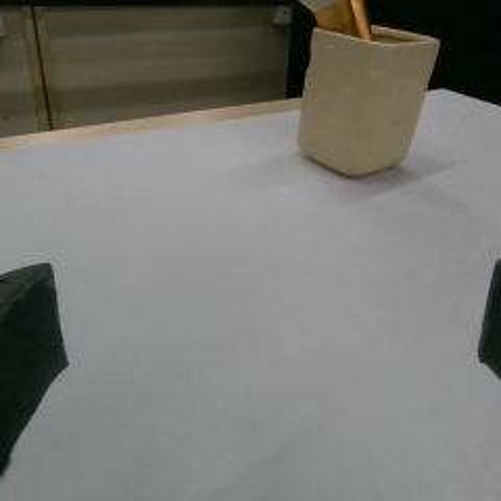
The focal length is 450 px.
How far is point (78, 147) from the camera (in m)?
0.41
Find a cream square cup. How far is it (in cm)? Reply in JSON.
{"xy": [368, 78], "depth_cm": 33.7}
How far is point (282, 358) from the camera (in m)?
0.22
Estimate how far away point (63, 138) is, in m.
0.47
